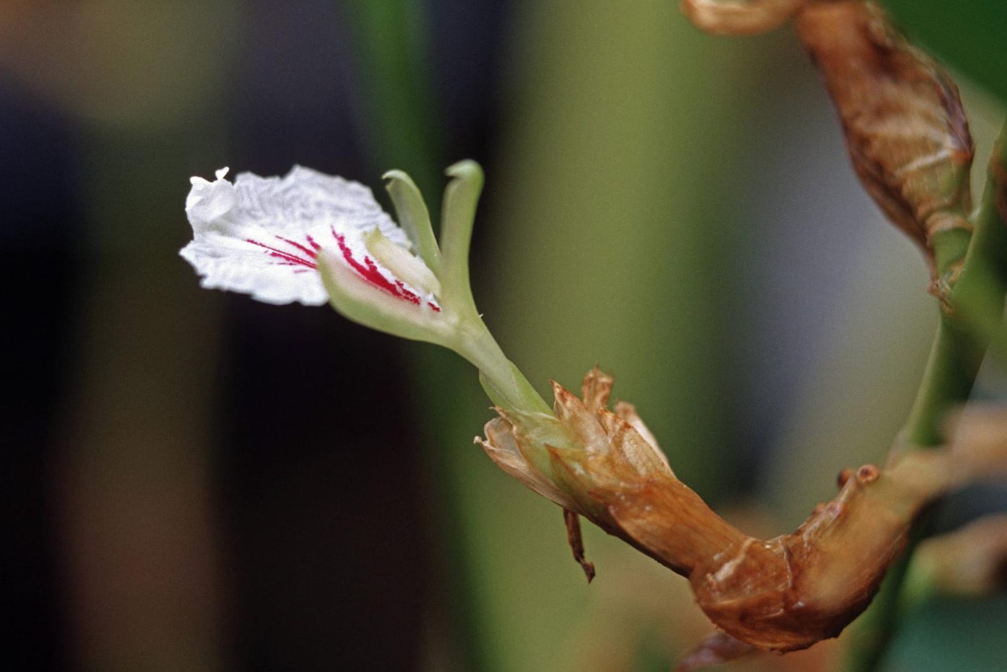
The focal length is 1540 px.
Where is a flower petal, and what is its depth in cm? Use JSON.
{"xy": [287, 235], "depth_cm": 12.0}
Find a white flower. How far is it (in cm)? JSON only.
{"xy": [354, 257], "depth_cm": 12.0}
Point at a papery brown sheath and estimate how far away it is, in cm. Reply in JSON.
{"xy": [701, 538], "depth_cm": 10.9}
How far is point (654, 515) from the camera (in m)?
0.108
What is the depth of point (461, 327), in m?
0.110
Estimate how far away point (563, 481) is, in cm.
10.8
